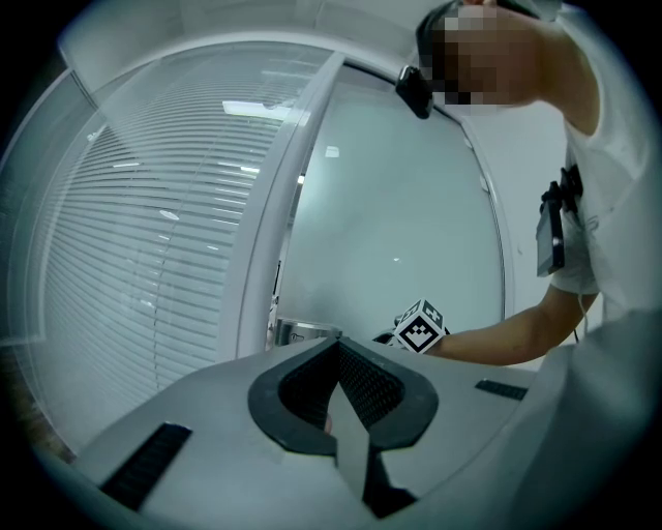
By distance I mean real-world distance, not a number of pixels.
For the log: distance between the point at x=248, y=158 and the point at x=232, y=278?
roughly 9.6 inches
Let me know the depth of the point at x=302, y=139.
roughly 11.4 inches
Is the camera more than 5 inches away from the point at x=267, y=192?
yes
Can you tell me whether the point at x=232, y=278 or the point at x=248, y=158 is closer to the camera?
the point at x=232, y=278
Which is more close to camera, the point at x=282, y=123 or the point at x=418, y=315?
the point at x=418, y=315
Measure the straight-line distance from the point at x=267, y=192 to the point at x=302, y=139.
roughly 6.2 inches
